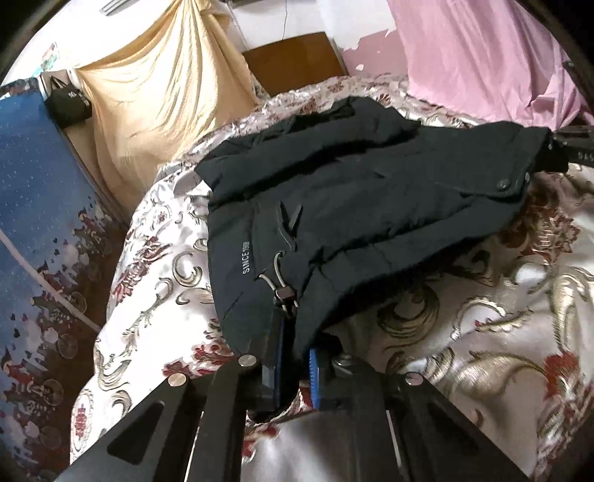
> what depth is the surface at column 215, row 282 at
I'd estimate 236 millimetres.
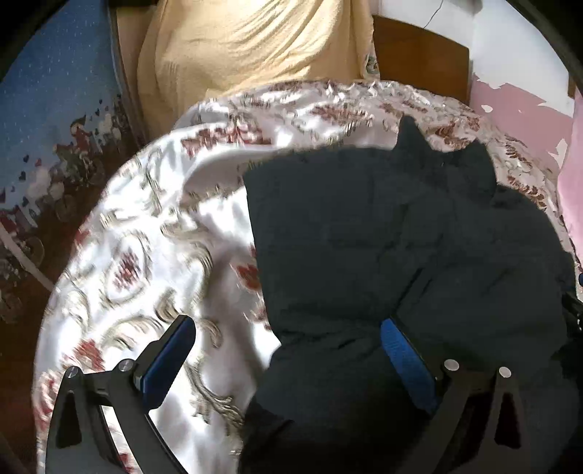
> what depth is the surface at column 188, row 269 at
I'd estimate 175 millimetres.
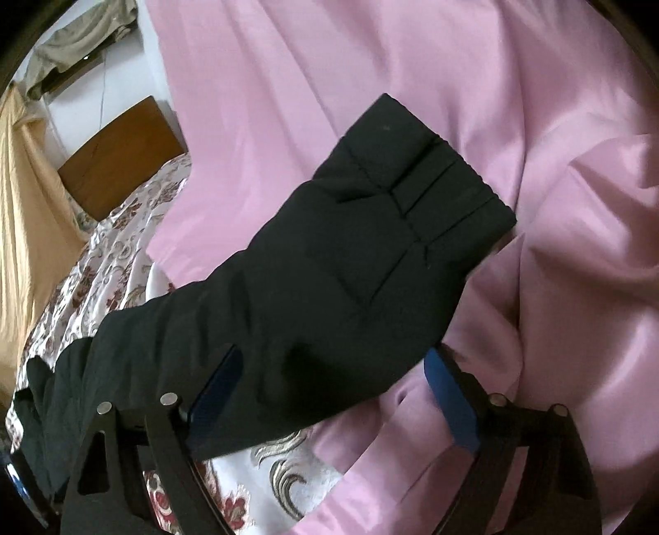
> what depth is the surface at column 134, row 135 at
I'd estimate 958 millimetres.
